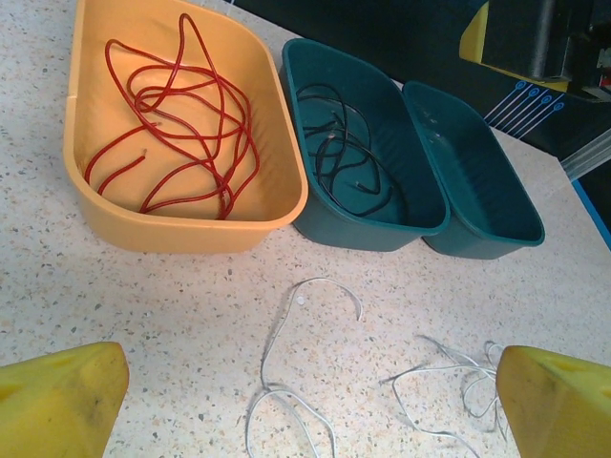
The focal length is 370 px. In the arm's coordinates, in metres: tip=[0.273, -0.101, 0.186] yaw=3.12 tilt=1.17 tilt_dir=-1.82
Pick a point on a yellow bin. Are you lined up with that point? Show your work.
Yellow bin: at (183, 228)
Going straight down, the gripper lands at: (167, 441)
Error right in the picture ≈ -0.027 m, ignoring height (the point only appears right of the landing spot because of the viewpoint)
Error up in the picture ≈ 0.107 m
Picture right, in the arm's axes = (cos(yaw), sin(yaw)) = (cos(3.12), sin(3.12)) = (-1.000, 0.022)
Picture up, in the arm's axes = (-sin(yaw), cos(yaw)) = (-0.022, -1.000)
Move = error right × picture right + error up × picture up = -0.027 × (-1.000, 0.022) + 0.107 × (-0.022, -1.000) = (0.025, -0.108) m
Goal = tip + move = (0.273, -0.101) + (0.025, -0.108) = (0.298, -0.209) m
Distance to move = √(0.025² + (-0.108)²) = 0.111 m
Lined up (within 0.02 m)? 0.111 ≥ 0.02, so no
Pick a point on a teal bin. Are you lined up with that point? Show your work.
Teal bin: at (414, 212)
Going straight down, the gripper lands at: (167, 441)
Error right in the picture ≈ 0.200 m
Error up in the picture ≈ 0.227 m
Picture right, in the arm's axes = (cos(yaw), sin(yaw)) = (cos(3.12), sin(3.12)) = (-1.000, 0.022)
Picture up, in the arm's axes = (-sin(yaw), cos(yaw)) = (-0.022, -1.000)
Move = error right × picture right + error up × picture up = 0.200 × (-1.000, 0.022) + 0.227 × (-0.022, -1.000) = (-0.205, -0.223) m
Goal = tip + move = (0.273, -0.101) + (-0.205, -0.223) = (0.068, -0.324) m
Distance to move = √((-0.205)² + (-0.223)²) = 0.303 m
Lined up (within 0.02 m)? 0.303 ≥ 0.02, so no
